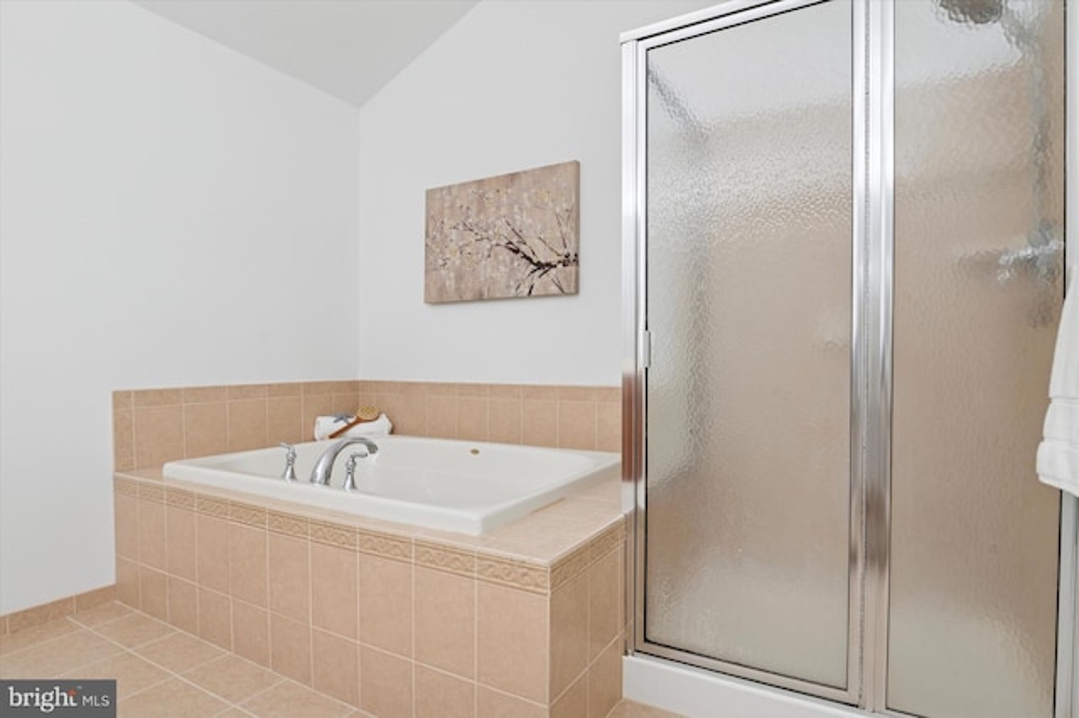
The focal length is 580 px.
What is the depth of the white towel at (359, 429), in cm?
293.6
